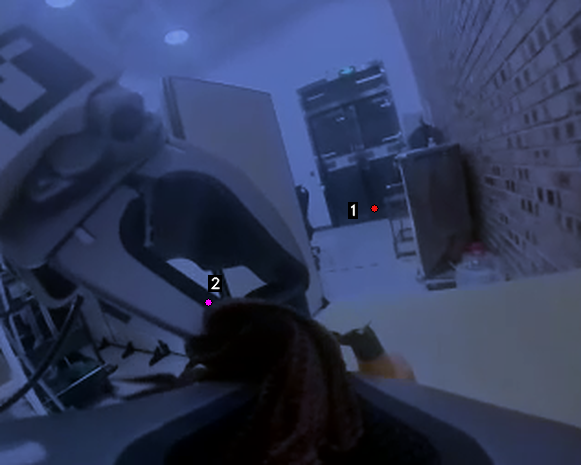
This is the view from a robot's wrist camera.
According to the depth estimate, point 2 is 11 cm from the camera.
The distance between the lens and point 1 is 522 cm.
